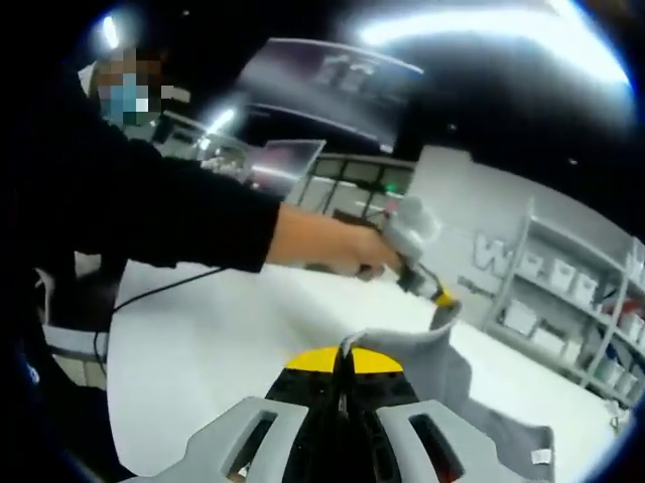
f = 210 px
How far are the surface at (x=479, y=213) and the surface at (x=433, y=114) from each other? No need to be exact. 1.4 m
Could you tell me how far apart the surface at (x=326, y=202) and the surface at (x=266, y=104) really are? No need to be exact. 4.1 m
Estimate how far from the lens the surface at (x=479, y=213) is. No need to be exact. 2.3 m
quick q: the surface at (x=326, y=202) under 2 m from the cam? no
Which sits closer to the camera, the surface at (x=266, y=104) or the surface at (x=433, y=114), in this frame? the surface at (x=266, y=104)
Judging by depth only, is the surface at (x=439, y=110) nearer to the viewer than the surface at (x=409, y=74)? no
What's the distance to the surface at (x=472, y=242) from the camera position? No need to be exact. 2.3 m
